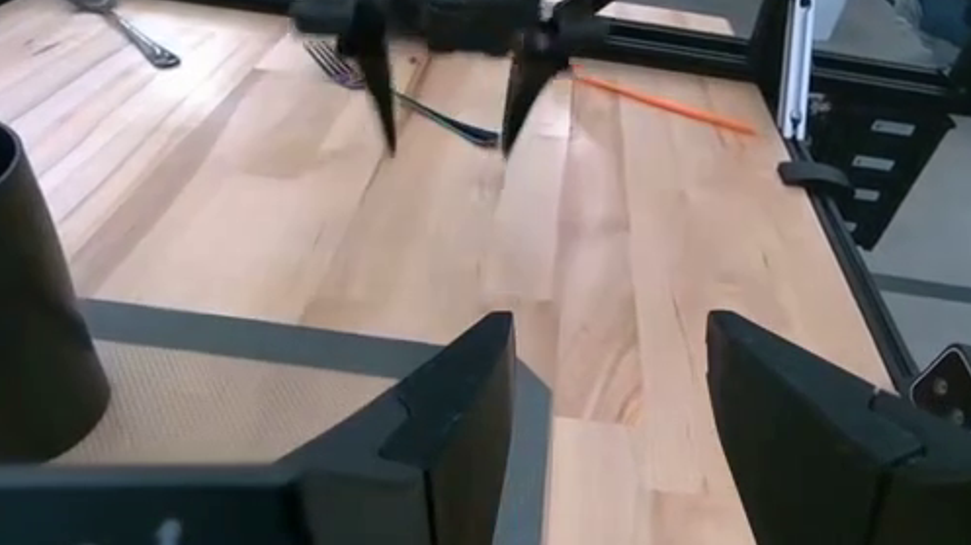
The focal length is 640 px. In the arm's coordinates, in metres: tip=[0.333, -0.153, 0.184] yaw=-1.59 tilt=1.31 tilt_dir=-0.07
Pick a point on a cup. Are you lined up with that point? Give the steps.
Cup: pixel (16, 376)
Going straight down, the gripper lands: below the image
Gap right in the image: about -0.194 m
Gap up in the image: about 0.082 m
Image right, in the arm's axes = (cos(yaw), sin(yaw)) = (cos(-1.59), sin(-1.59)) = (-0.019, -1.000)
Image up, in the arm's axes = (-sin(yaw), cos(yaw)) = (1.000, -0.019)
Move = gap right * image right + gap up * image up = -0.194 * (-0.019, -1.000) + 0.082 * (1.000, -0.019) = (0.086, 0.192) m
Target = tip + move = (0.333, -0.153) + (0.086, 0.192) = (0.419, 0.039) m
Length of the move = sqrt(0.086^2 + 0.192^2) = 0.210 m
Lined up (within 0.02 m)? 0.210 >= 0.02, so no
